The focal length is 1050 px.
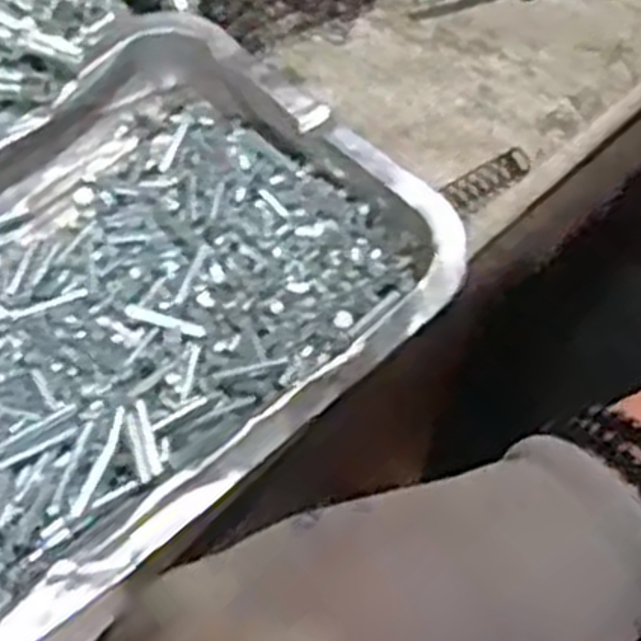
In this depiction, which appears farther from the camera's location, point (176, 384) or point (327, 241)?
point (327, 241)

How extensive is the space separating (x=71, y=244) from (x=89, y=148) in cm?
5.0

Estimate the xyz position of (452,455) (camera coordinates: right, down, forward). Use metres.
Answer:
(0.077, 0.079, 0.640)

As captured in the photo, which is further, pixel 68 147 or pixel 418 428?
pixel 418 428

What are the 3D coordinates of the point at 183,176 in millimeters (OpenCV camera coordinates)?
(-56, -59, 426)

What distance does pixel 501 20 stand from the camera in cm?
50.5

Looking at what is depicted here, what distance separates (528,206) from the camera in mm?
445

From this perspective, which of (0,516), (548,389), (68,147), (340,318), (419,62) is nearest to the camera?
(0,516)

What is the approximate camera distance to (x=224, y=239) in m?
0.406

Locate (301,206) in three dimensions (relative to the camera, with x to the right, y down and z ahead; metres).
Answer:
(-0.008, -0.046, 0.421)

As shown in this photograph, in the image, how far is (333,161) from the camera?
42.4cm

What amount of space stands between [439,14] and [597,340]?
210mm

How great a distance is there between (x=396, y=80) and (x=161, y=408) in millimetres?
201

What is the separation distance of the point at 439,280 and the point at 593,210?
0.114m

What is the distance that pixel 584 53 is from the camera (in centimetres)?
49.4

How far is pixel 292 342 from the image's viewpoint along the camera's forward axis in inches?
15.26

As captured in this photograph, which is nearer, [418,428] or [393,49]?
[393,49]

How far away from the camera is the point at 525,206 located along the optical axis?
0.444 m

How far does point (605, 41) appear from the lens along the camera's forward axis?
499 millimetres

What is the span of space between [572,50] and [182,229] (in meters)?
0.211

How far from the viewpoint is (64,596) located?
320mm

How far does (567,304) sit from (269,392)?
10.93 inches

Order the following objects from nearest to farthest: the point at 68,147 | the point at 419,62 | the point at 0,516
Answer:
the point at 0,516
the point at 68,147
the point at 419,62
